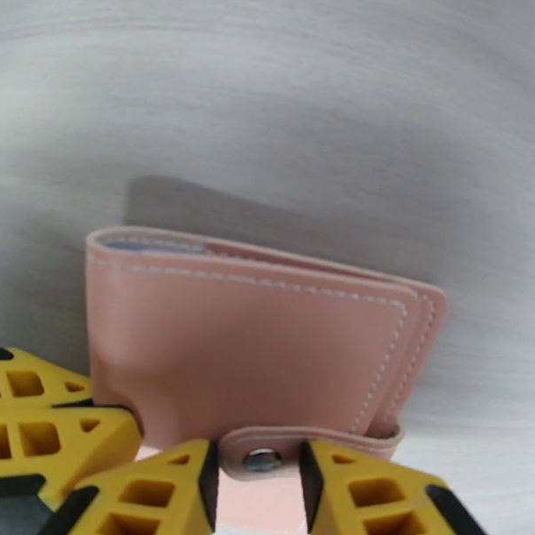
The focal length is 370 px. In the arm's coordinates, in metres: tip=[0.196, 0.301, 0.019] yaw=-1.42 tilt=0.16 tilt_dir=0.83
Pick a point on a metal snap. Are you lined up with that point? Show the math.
Metal snap: pixel (264, 459)
Where the gripper would land: (277, 456)
Error right in the picture ~ -0.004 m
Error up in the picture ~ 0.004 m
Picture right, in the arm's axes = (cos(yaw), sin(yaw)) = (cos(-1.42), sin(-1.42)) = (0.150, -0.989)
Picture up, in the arm's axes = (-sin(yaw), cos(yaw)) = (0.989, 0.150)
Move = error right * picture right + error up * picture up = -0.004 * (0.150, -0.989) + 0.004 * (0.989, 0.150) = (0.003, 0.005) m
Target = tip + move = (0.196, 0.301) + (0.003, 0.005) = (0.199, 0.306) m
Length of the move = sqrt(0.003**2 + 0.005**2) = 0.006 m
Lined up (within 0.02 m)? 0.006 < 0.02, so yes
